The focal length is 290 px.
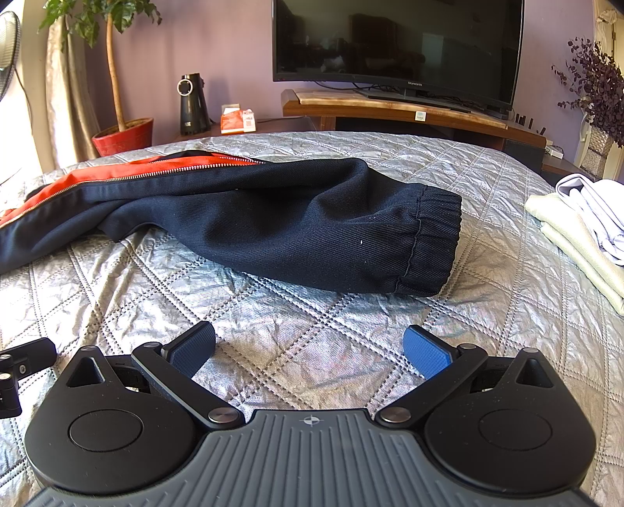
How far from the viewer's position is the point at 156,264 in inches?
7.04

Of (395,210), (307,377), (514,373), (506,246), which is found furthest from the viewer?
(506,246)

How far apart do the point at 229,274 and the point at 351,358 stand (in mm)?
89

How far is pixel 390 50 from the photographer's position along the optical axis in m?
0.741

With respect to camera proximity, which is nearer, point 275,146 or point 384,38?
point 275,146

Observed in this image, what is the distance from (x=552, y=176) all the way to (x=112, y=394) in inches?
57.28

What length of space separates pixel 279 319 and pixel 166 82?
1.236 m

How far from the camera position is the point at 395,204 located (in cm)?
16.1

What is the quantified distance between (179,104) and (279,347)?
1.222 meters

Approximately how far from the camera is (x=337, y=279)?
0.471 feet

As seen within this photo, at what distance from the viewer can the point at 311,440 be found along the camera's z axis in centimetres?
4.9

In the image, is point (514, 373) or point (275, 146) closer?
point (514, 373)

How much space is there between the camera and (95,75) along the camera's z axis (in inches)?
30.62

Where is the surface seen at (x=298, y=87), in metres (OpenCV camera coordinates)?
(-0.056, -0.695, 1.004)

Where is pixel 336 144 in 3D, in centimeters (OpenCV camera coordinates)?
(3.3, -16.0, 37.1)

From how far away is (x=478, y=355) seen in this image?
0.077 m

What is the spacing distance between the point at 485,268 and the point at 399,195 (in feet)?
0.271

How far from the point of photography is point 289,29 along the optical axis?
2.234 ft

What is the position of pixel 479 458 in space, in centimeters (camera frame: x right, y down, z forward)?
(3.1, 3.6, 3.8)

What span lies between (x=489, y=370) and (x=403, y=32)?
40.66 inches

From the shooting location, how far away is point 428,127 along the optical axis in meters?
0.838

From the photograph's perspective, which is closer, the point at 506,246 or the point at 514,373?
the point at 514,373

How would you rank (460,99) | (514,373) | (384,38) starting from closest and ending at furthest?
(514,373)
(384,38)
(460,99)
